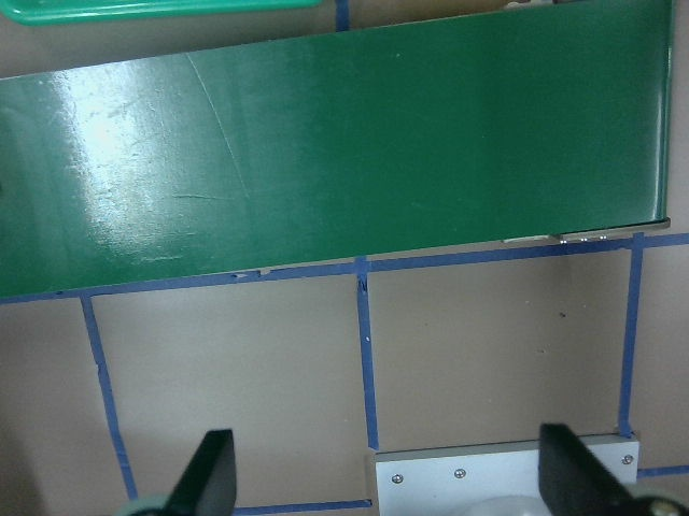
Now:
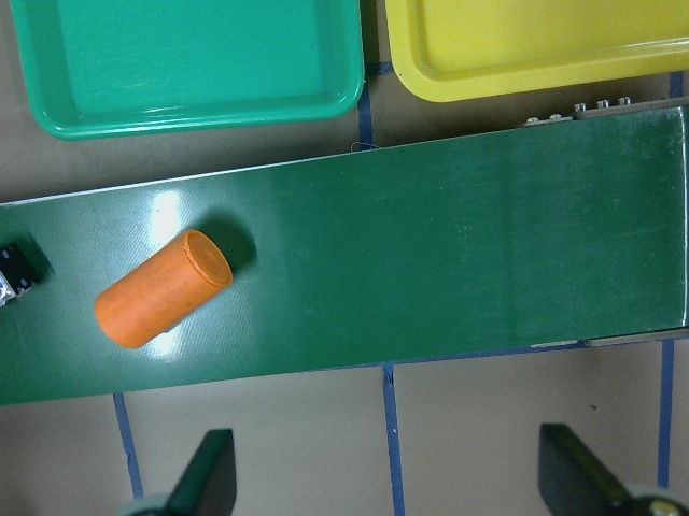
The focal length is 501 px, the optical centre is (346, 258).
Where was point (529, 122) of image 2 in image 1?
[510, 4]
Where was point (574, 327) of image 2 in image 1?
[548, 218]
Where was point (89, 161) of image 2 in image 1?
[51, 51]
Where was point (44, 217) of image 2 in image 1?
[3, 98]
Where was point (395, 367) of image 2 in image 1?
[369, 274]
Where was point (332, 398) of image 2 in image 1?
[306, 305]
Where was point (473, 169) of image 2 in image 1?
[452, 52]
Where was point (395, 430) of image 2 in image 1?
[368, 338]
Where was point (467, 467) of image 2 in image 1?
[439, 374]
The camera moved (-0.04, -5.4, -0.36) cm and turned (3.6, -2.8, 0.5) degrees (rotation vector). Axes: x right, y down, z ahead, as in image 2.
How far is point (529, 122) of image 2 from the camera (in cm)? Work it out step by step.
In image 1: (510, 4)
Lens distortion: small
Corrected for the turn = (510, 4) rotated by (-3.6, 2.8, -0.5) degrees = (530, 37)
Parallax in y = 37 - 122 = -85 px
Pixels from centre = 37 - 258 = -221 px
Depth = (focal length * move down - pixels from centre * move ahead) / parallax = (501 * (-5.4) - (-221) * (-0.36)) / (-85) = (-2705.4 - 79.56) / (-85) = -2784.96 / (-85) = 32.8 cm
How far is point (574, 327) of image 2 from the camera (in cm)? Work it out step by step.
In image 1: (548, 218)
Lens distortion: small
Corrected for the turn = (548, 218) rotated by (-3.6, 2.8, -0.5) degrees = (576, 247)
Parallax in y = 247 - 327 = -80 px
Pixels from centre = 247 - 258 = -11 px
Depth = (focal length * move down - pixels from centre * move ahead) / parallax = (501 * (-5.4) - (-11) * (-0.36)) / (-80) = (-2705.4 - 3.96) / (-80) = -2709.36 / (-80) = 33.9 cm
